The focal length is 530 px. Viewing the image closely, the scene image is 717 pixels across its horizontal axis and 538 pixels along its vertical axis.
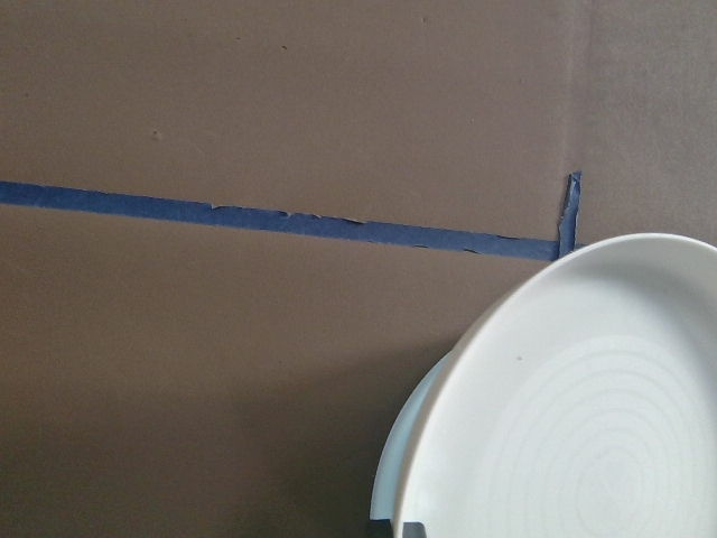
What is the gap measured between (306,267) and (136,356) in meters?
0.08

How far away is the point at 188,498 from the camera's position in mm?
225

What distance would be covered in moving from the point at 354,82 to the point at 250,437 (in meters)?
0.17

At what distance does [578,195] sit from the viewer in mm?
251

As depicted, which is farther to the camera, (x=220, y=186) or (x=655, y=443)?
(x=220, y=186)

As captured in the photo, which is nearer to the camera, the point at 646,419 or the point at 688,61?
the point at 646,419

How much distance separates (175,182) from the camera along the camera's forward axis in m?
0.23

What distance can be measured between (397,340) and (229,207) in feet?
0.31

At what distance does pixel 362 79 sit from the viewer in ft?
0.80

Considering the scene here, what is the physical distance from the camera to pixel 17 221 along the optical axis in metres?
0.22

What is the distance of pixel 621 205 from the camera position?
25.4 cm

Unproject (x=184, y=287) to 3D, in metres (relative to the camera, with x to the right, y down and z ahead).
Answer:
(-0.075, 0.004, 0.229)

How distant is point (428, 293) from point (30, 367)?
17.3 cm

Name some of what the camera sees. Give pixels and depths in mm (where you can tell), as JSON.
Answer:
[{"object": "bottom plate", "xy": [393, 475]}, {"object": "top plate", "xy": [583, 415], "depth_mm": 182}]

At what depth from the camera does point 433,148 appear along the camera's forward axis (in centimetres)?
24.5

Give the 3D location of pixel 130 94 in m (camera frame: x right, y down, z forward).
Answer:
(-0.100, -0.081, 0.231)

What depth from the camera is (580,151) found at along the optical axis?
253mm
